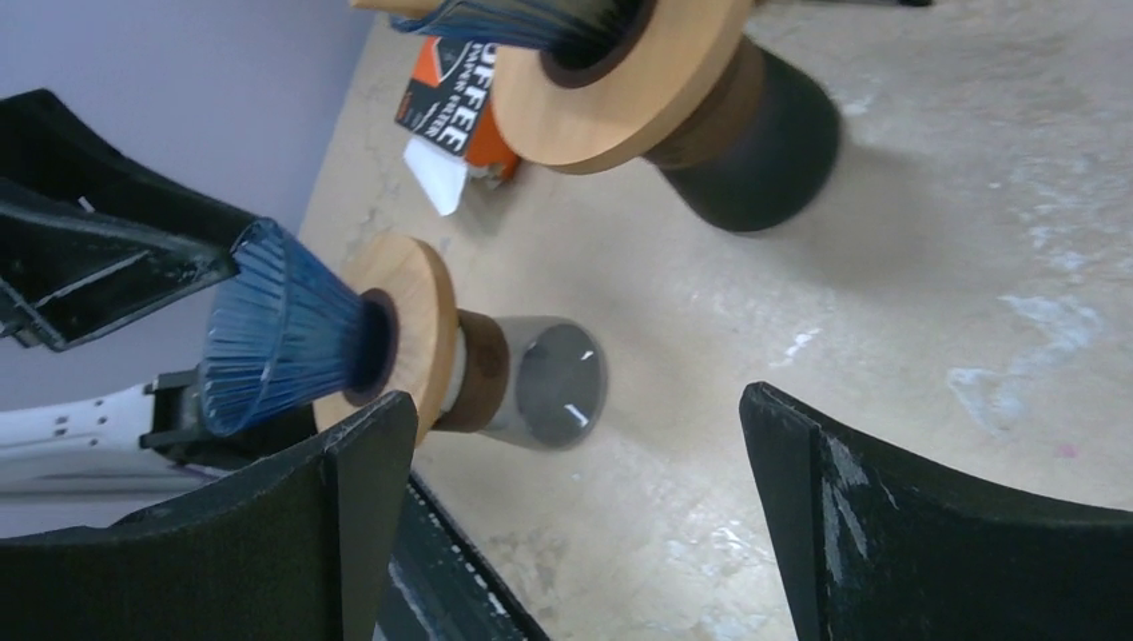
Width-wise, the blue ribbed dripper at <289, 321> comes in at 7 centimeters.
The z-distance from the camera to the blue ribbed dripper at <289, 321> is 23 centimeters.
